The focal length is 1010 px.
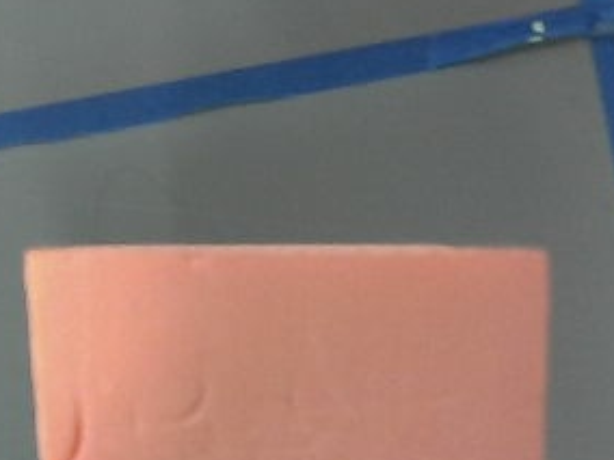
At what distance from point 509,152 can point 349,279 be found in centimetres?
17.5

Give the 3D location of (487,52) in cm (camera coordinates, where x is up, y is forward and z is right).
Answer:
(4.7, 27.8, 4.7)

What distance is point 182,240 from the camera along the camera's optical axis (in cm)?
25.7

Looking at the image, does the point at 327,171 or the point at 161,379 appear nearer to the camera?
the point at 161,379

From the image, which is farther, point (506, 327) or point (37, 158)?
point (37, 158)

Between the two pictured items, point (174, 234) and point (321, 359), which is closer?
point (321, 359)

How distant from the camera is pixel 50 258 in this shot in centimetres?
11.2

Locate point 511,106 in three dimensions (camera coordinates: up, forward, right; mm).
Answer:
(32, 278, 54)

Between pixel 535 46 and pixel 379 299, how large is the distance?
7.31 inches

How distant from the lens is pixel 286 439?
11.0cm

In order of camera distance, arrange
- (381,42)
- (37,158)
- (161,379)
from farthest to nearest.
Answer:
(381,42) > (37,158) > (161,379)

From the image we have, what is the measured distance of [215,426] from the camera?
110mm

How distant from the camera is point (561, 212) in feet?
0.919

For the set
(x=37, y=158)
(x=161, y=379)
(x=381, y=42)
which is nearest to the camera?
(x=161, y=379)

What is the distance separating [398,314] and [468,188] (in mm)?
167

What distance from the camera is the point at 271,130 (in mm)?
263

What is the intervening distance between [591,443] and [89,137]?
156 millimetres

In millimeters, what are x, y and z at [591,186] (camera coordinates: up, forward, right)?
(11, 282, 76)

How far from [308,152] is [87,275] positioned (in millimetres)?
158

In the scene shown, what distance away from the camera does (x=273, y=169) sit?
263 millimetres

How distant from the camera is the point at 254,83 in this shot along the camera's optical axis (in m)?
0.263

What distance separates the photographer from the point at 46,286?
112 millimetres

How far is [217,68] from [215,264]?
15.7 centimetres
